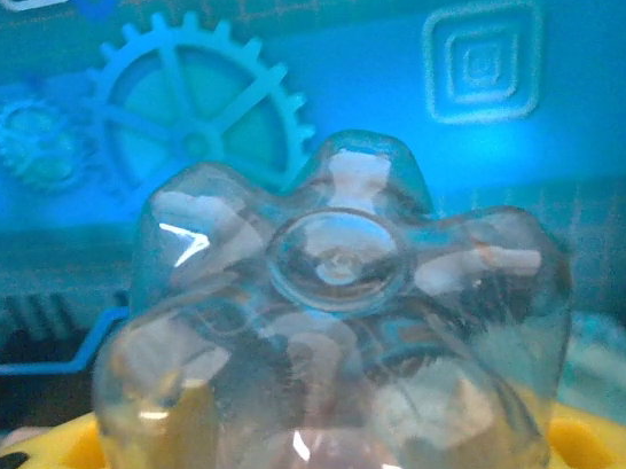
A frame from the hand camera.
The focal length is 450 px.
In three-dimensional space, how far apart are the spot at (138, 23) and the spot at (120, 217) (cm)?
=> 24.6
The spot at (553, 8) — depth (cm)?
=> 41.3
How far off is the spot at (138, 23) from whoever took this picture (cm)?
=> 48.4
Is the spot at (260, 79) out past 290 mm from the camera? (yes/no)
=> Yes
